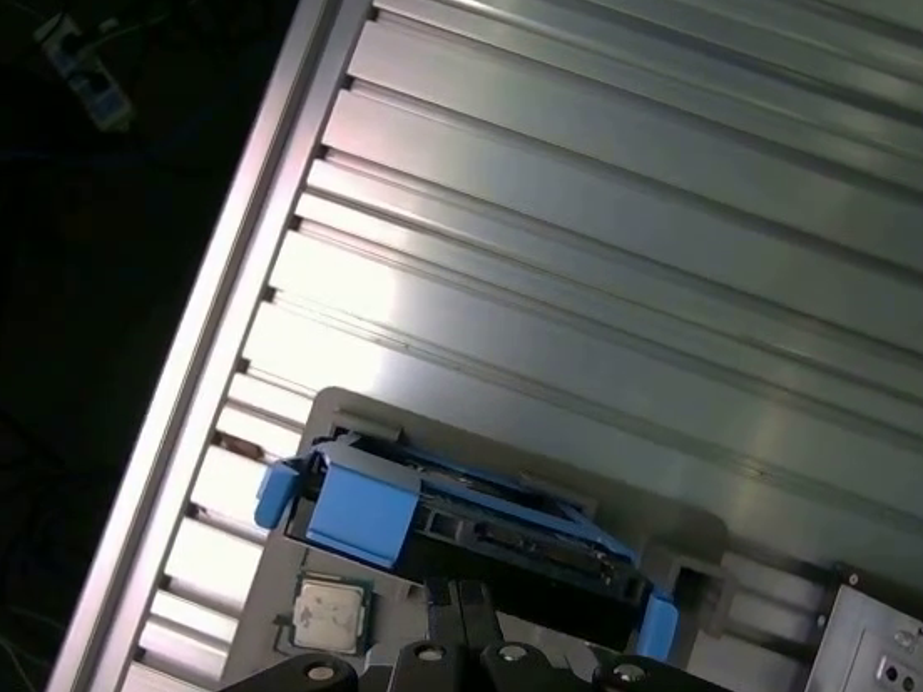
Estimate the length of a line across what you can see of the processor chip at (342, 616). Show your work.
Real size: about 3.7 cm
Edges: (293, 609), (370, 620)
Size in pixels = sqrt((370 - 293)^2 + (620 - 609)^2) = 78 px
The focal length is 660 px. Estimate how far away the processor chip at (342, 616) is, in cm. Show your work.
Distance from the camera = focal length * real size / size in pixels = 660 * 3.7 / 78 = 31.3 cm
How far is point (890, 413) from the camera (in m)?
0.33
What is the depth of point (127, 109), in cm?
115.0
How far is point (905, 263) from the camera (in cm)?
33.6
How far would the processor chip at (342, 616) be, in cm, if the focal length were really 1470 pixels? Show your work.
Distance from the camera = focal length * real size / size in pixels = 1470 * 3.7 / 78 = 69.7 cm
